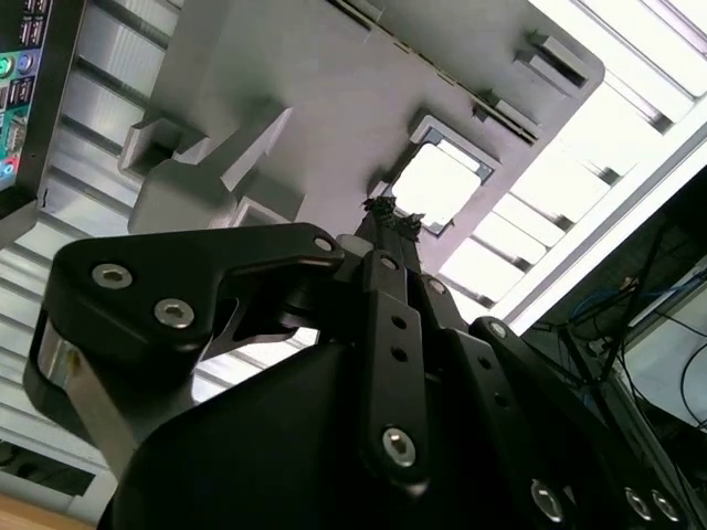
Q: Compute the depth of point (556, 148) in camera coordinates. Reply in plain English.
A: It's roughly 271 millimeters from the lens.
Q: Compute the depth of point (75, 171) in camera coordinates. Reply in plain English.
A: It's roughly 299 millimeters from the lens.
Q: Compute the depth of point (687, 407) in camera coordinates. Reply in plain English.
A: It's roughly 1350 millimeters from the lens.
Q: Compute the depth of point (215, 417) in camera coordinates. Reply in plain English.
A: It's roughly 63 millimeters from the lens.
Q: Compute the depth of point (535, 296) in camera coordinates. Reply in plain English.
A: It's roughly 328 millimeters from the lens.
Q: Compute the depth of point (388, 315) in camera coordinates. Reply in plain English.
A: It's roughly 94 millimeters from the lens.
